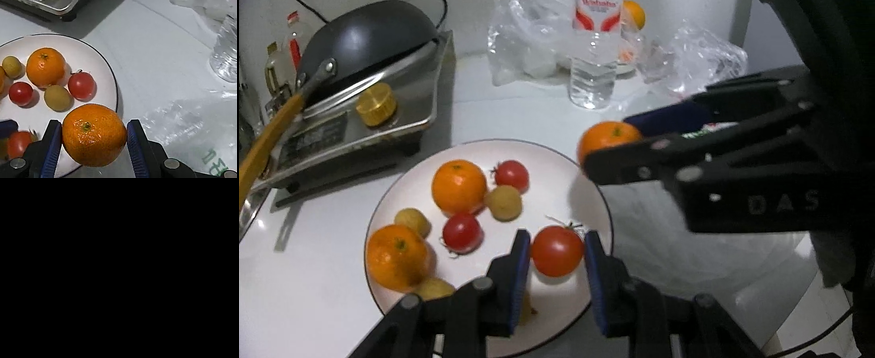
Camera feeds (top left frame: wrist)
* **the orange mandarin at (93, 135) width estimate:** 1.4 inches
* **camera depth of the orange mandarin at (93, 135):** 4.2 inches
